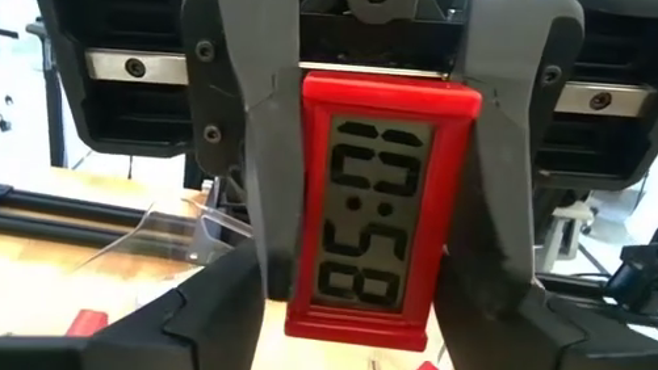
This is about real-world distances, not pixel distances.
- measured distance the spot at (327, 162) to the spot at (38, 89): 338 cm
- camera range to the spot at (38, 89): 275 cm
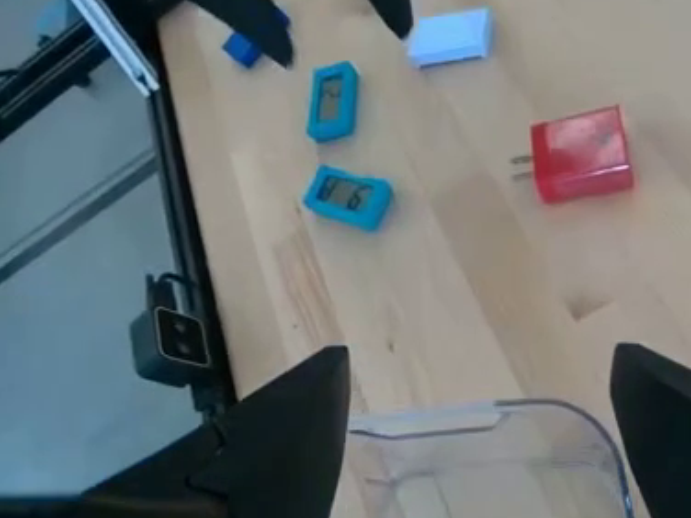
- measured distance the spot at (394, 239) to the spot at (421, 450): 15 cm
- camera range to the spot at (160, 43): 69 cm
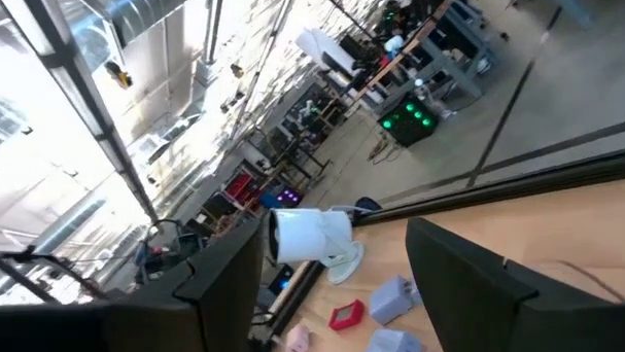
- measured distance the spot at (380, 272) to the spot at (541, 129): 202 cm
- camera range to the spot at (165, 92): 451 cm
